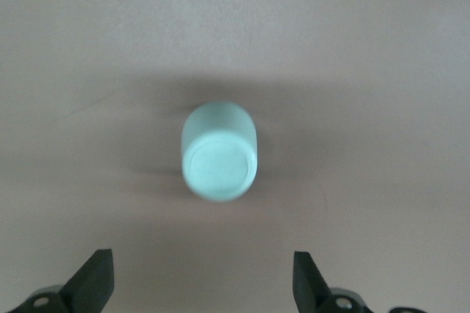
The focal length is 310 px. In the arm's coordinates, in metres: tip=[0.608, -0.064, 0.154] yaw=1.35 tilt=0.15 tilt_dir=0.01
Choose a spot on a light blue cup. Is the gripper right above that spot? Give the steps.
Light blue cup: pixel (218, 142)
Going straight down, the gripper lands at: (208, 197)
Error right in the picture ≈ 0.008 m
Error up in the picture ≈ 0.045 m
Picture right, in the arm's axes = (cos(yaw), sin(yaw)) = (cos(1.35), sin(1.35)) = (0.219, 0.976)
Picture up, in the arm's axes = (-sin(yaw), cos(yaw)) = (-0.976, 0.219)
Move = error right × picture right + error up × picture up = 0.008 × (0.219, 0.976) + 0.045 × (-0.976, 0.219) = (-0.042, 0.018) m
Goal = tip + move = (0.608, -0.064) + (-0.042, 0.018) = (0.566, -0.046) m
Distance to move = √((-0.042)² + 0.018²) = 0.046 m
Lined up (within 0.02 m)? 0.046 ≥ 0.02, so no
